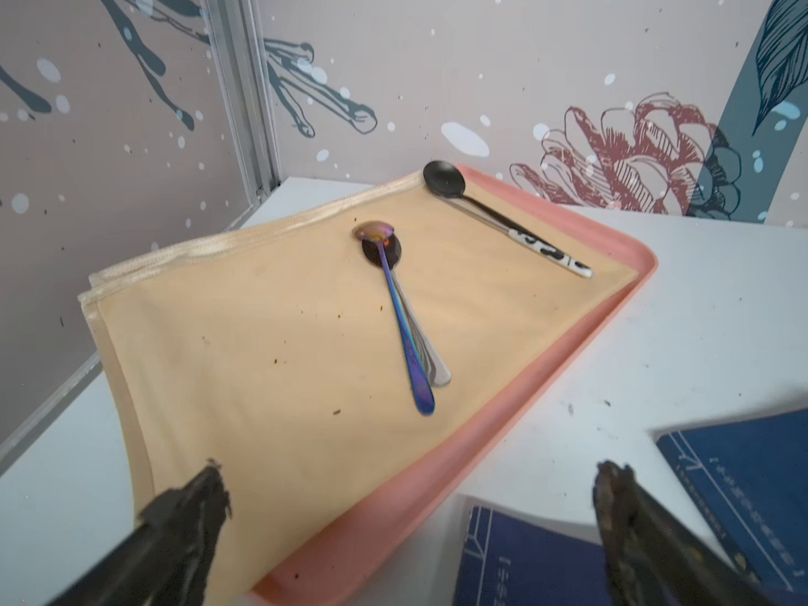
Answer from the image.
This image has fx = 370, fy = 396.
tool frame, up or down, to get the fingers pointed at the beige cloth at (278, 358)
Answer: down
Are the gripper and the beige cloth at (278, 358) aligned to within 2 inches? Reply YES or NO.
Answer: NO
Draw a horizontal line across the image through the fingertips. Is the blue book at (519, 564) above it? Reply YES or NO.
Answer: NO
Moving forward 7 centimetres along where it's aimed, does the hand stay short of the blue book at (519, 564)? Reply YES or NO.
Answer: NO
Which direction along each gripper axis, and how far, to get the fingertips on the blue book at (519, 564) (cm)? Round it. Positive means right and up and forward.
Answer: (5, -10, 3)
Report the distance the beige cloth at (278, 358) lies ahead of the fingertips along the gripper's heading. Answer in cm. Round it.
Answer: 14
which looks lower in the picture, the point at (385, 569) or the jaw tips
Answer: the point at (385, 569)
